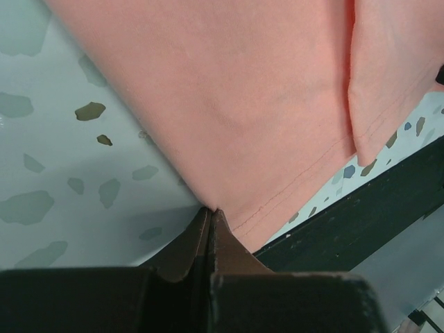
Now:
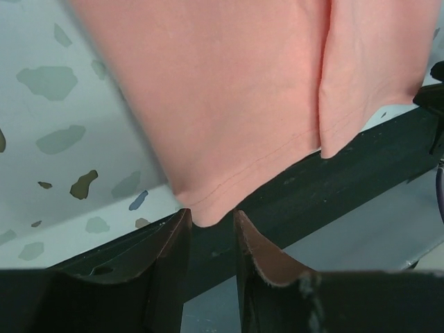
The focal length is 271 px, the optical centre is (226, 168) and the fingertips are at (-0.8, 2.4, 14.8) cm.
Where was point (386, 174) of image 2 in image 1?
[400, 216]
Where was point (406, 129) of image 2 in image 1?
[415, 170]
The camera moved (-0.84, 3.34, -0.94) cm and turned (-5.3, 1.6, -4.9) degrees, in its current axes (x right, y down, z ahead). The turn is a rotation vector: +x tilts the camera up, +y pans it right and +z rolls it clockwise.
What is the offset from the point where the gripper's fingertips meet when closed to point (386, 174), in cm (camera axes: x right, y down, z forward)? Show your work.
Same point in image 1: (400, 216)
Lens distortion: small
With the camera's turn undone = (400, 216) rotated by (5.3, -1.6, 4.9) degrees = (384, 204)
Disparity in y = 204 - 174 = 30 px
Pixels from centre = 204 - 168 = 36 px
Depth = (focal length · move down - pixels from centre · move ahead) / disparity = (271 · 3.34 - 36 · (-0.94)) / 30 = (905.14 - (-33.84)) / 30 = 938.98 / 30 = 31.3 cm
Right of the camera ≈ 18.7 cm
Down from the camera ≈ 0.7 cm
From the fingertips = (right, down, depth) - fingertips = (18.7, 0.7, 31.3) - (-0.8, 2.4, 14.8) = (19.5, -1.7, 16.5) cm
Between the fingers? no
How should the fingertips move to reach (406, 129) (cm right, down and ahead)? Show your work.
Same point in image 1: (415, 170)
Lens distortion: small
With the camera's turn undone = (415, 170) rotated by (5.3, -1.6, 4.9) degrees = (404, 161)
Disparity in y = 161 - 129 = 32 px
Pixels from centre = 161 - 168 = -7 px
Depth = (focal length · move down - pixels from centre · move ahead) / disparity = (271 · 3.34 - (-7) · (-0.94)) / 32 = (905.14 - 6.58) / 32 = 898.56 / 32 = 28.1 cm
Right of the camera ≈ 18.9 cm
Down from the camera ≈ -4.1 cm
From the fingertips = (right, down, depth) - fingertips = (18.9, -4.1, 28.1) - (-0.8, 2.4, 14.8) = (19.7, -6.5, 13.3) cm
Between the fingers? no
